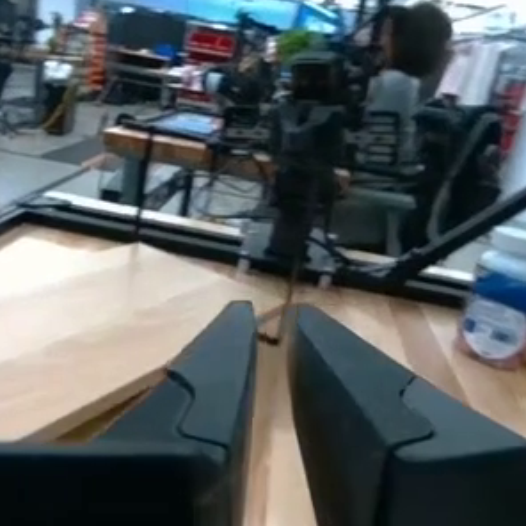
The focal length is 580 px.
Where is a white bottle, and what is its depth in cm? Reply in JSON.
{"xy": [502, 308], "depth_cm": 59.3}
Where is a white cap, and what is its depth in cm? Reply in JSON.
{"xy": [518, 242], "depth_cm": 61.6}
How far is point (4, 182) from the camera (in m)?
3.978
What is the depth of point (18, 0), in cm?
517.5
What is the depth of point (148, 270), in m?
0.583
